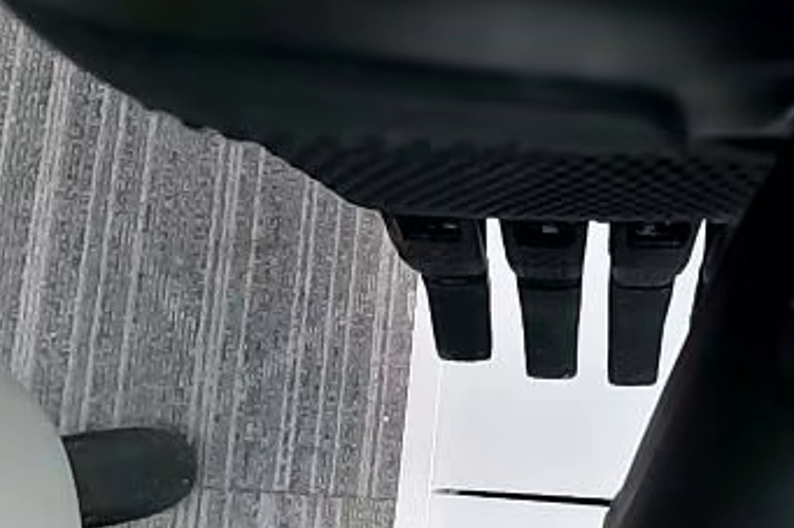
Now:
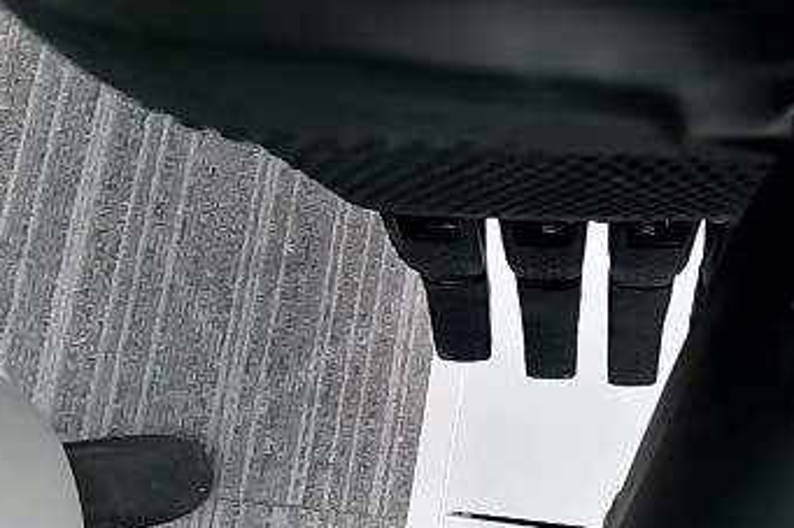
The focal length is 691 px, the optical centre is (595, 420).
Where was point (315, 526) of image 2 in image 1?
[304, 511]
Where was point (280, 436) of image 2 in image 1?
[262, 421]
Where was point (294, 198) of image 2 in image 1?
[260, 179]
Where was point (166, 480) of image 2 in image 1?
[148, 472]
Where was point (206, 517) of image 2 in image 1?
[192, 507]
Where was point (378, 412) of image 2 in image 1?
[360, 394]
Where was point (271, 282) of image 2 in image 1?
[242, 266]
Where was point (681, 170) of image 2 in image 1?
on the gripper
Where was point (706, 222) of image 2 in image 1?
on the gripper
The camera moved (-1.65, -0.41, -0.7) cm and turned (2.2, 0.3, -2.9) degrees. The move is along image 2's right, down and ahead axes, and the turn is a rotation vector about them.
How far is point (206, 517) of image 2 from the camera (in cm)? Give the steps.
In image 1: (192, 507)
Lens distortion: small
Corrected for the turn = (192, 507) rotated by (-2.2, -0.3, 2.9) degrees = (180, 514)
Parallax in x = 180 - 206 = -26 px
Pixels from centre = 180 - 595 = -415 px
Depth = (focal length × move right - pixels from centre × move ahead) / parallax = (691 × (-1.65) - (-415) × (-0.7)) / (-26) = (-1140.15 - 290.5) / (-26) = -1430.65 / (-26) = 55.0 cm
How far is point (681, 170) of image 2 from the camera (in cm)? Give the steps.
In image 1: it moves with the camera, so can't triangulate
Estimated depth ≈ 7.1 cm
